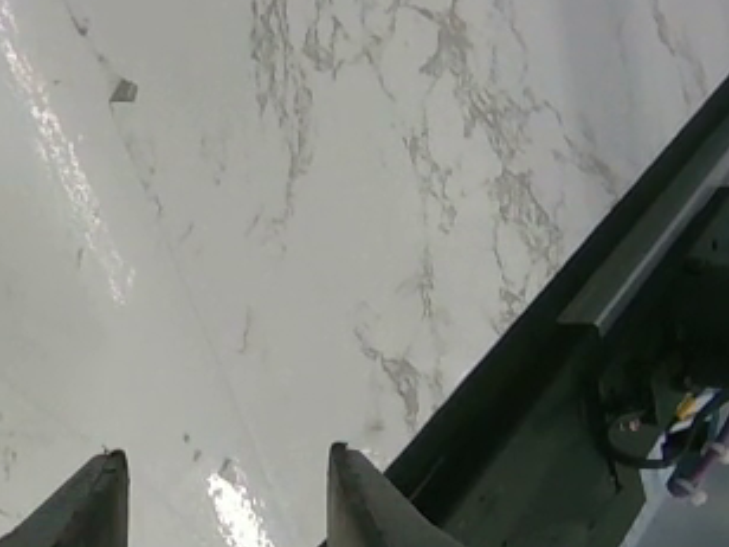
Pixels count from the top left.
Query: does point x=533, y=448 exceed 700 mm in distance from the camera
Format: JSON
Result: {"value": false}
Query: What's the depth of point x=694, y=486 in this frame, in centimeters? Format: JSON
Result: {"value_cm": 54.2}
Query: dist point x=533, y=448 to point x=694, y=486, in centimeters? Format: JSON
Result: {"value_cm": 18.9}
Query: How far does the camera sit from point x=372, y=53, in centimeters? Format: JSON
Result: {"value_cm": 30.8}
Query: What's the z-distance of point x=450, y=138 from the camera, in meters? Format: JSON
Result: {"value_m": 0.346}
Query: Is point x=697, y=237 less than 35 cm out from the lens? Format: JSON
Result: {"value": false}
